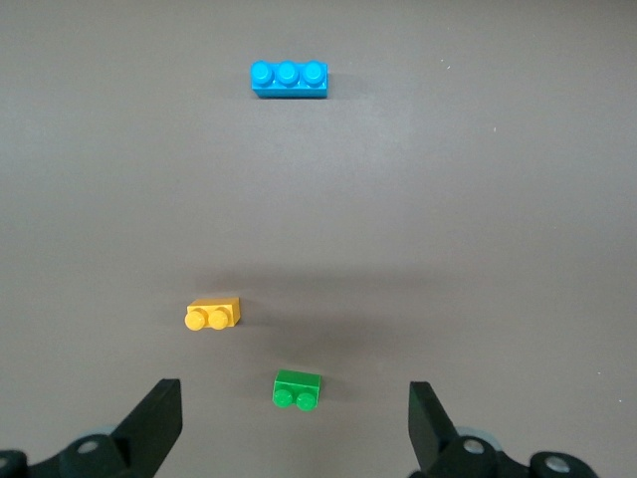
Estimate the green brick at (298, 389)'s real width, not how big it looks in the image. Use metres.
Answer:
about 0.046m
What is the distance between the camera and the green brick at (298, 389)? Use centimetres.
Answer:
about 52.7cm
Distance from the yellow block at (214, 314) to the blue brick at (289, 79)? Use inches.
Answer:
about 12.2in
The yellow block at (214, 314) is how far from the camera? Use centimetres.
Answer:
about 50.2cm
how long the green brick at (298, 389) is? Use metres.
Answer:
about 0.066m
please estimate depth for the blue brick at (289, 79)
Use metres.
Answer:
about 0.463m
